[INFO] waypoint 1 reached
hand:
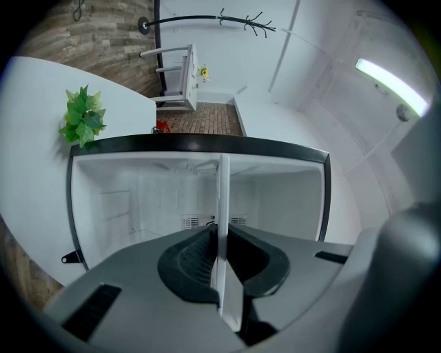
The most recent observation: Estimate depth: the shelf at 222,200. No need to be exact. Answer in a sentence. I'd say 90 millimetres.
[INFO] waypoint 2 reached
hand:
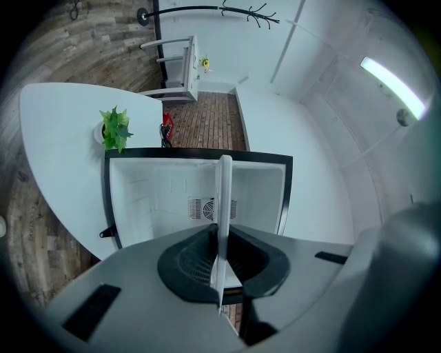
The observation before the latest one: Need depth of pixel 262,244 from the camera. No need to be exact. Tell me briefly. Close to 64 millimetres.
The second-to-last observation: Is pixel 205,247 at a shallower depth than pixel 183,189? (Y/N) Y
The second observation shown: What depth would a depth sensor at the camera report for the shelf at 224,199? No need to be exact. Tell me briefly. Close to 89 millimetres.
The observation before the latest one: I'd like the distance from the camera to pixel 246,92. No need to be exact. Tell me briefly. 1710 millimetres.
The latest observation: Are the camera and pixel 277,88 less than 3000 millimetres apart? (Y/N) Y
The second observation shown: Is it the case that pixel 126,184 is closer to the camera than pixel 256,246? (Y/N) N
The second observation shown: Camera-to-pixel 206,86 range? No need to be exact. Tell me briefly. 1649 millimetres from the camera.
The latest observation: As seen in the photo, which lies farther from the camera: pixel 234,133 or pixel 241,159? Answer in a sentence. The more distant is pixel 234,133.
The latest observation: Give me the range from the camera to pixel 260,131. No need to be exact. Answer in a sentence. Its depth is about 1154 millimetres.
